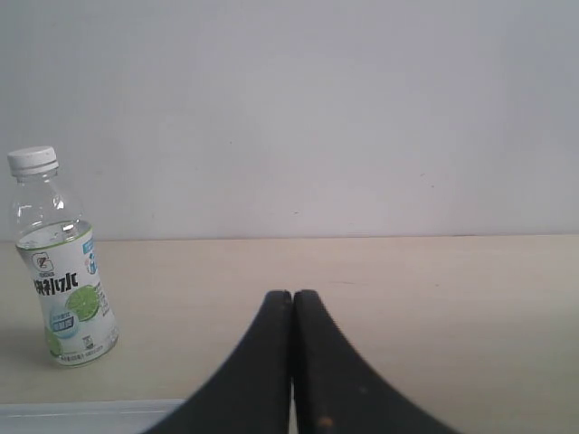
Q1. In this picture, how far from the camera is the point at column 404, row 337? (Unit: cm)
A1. 47.6

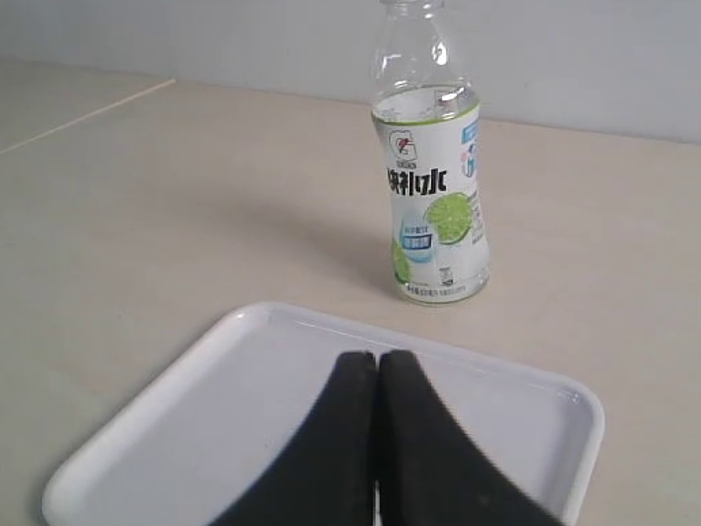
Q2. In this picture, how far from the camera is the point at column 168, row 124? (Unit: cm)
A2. 85.3

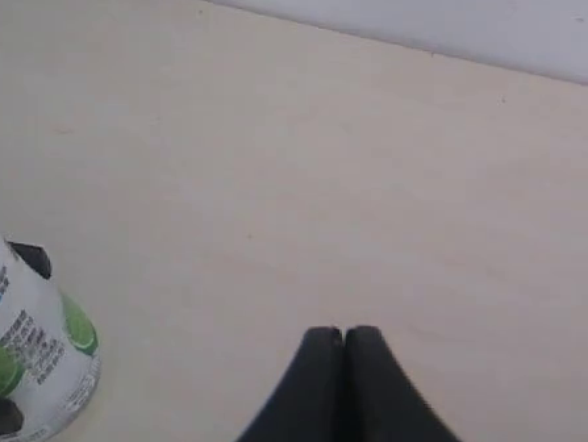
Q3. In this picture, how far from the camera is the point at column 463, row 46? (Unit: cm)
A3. 43.9

